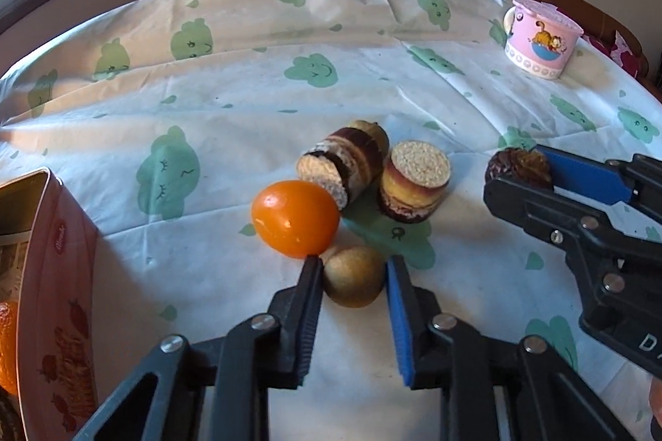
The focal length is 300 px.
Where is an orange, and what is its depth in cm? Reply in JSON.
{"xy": [294, 215], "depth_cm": 11.8}
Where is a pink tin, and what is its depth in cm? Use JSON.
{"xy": [542, 38], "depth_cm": 28.0}
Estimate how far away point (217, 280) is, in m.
0.121
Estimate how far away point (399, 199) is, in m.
0.142
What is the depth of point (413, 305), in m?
0.086
